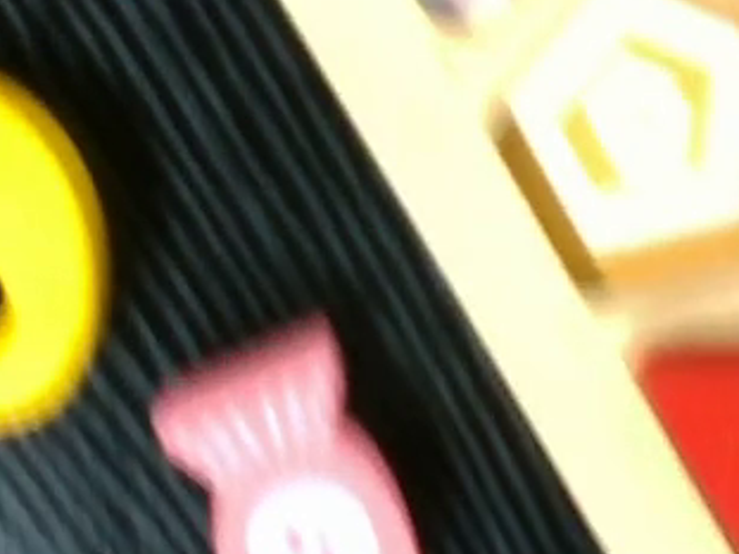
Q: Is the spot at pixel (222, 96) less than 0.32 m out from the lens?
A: yep
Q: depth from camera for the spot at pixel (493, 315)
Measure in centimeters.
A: around 17.9 cm
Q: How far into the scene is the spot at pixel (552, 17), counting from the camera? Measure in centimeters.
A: around 17.1 cm
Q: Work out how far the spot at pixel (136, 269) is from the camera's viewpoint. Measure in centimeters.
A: around 17.5 cm
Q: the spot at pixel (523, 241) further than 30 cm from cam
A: nope
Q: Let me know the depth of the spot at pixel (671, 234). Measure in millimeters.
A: around 177 mm
